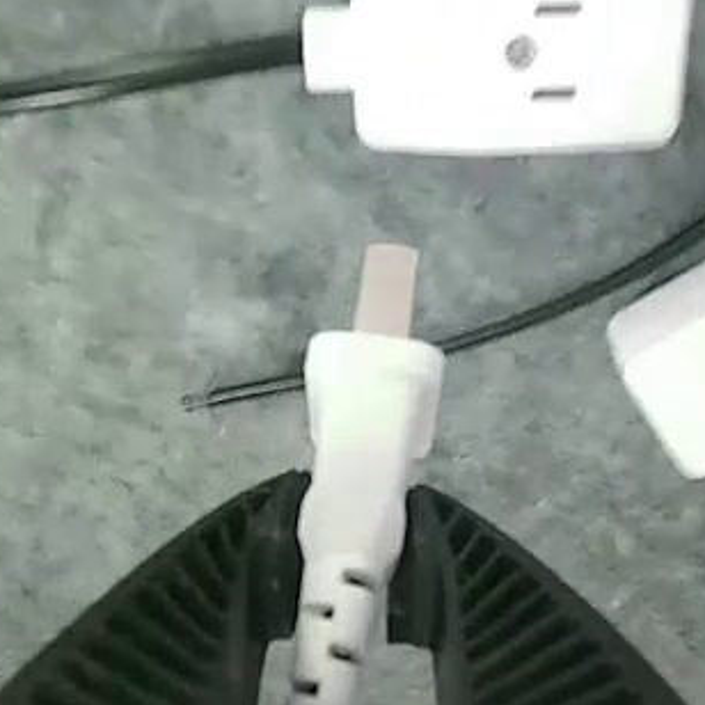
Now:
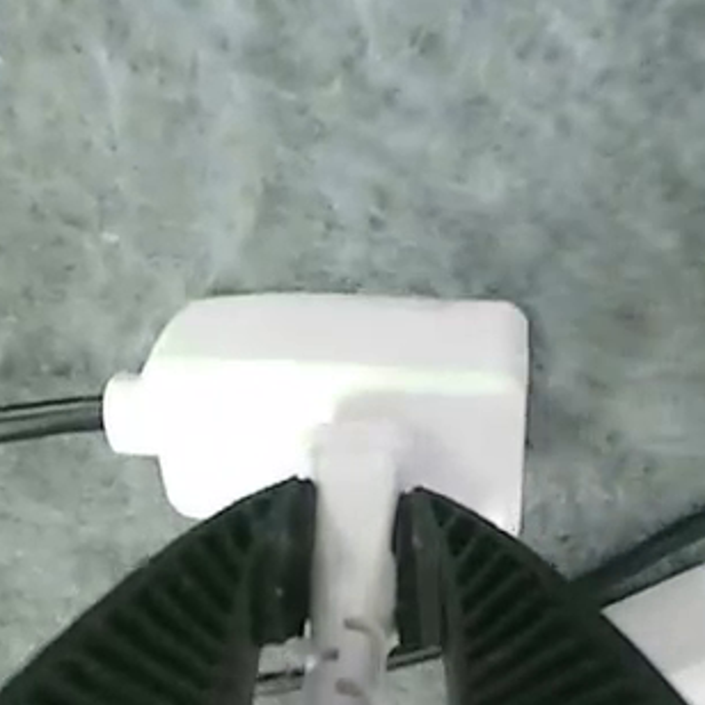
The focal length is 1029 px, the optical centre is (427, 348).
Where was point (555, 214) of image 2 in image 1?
out of view
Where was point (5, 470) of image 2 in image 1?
[153, 155]
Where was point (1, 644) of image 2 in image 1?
[128, 353]
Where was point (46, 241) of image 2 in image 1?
out of view
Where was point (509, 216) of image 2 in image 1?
out of view
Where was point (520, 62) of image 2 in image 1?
out of view
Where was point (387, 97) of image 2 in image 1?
out of view
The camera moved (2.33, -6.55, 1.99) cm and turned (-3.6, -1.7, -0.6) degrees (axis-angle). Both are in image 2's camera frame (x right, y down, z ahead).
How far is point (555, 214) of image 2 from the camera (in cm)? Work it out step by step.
Match in image 1: out of view, so can't triangulate
Estimated depth ~ 13.0 cm
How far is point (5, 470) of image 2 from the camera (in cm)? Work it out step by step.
Match in image 1: (153, 155)
Lens distortion: small
Corrected for the turn = (153, 155) rotated by (3.6, 1.7, 0.6) degrees = (184, 86)
Parallax in y = 86 - 470 = -384 px
Pixels from centre = 86 - 348 = -262 px
Depth = (focal length * move down - pixels from centre * move ahead) / parallax = (1029 * (-6.55) - (-262) * 1.99) / (-384) = (-6739.95 - (-521.38)) / (-384) = -6218.57 / (-384) = 16.2 cm
